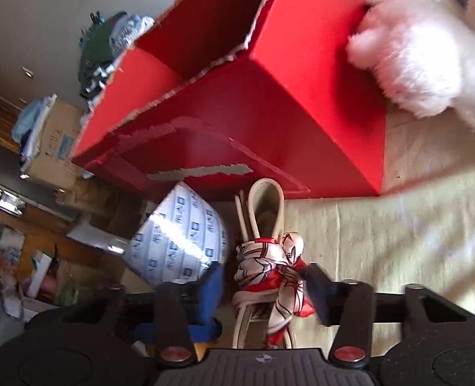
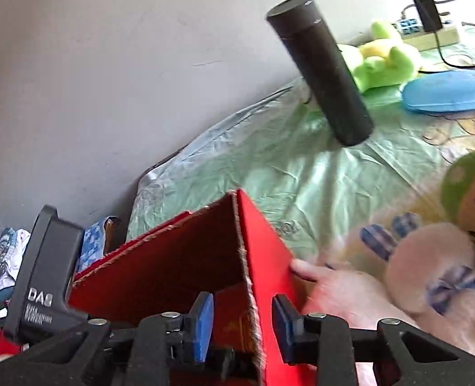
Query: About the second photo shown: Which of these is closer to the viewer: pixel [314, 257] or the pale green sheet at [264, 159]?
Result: pixel [314, 257]
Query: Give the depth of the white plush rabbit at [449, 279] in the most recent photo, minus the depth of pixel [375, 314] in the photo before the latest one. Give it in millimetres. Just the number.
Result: 111
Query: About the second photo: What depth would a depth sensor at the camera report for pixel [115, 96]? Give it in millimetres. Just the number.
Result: 628
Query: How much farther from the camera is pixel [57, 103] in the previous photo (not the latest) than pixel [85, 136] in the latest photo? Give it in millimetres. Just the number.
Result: 404
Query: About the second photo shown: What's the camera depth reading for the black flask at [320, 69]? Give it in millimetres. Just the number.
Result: 332
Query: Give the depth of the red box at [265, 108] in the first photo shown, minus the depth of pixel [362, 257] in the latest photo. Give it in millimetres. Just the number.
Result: -157
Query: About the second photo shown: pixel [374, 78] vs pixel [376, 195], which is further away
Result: pixel [374, 78]
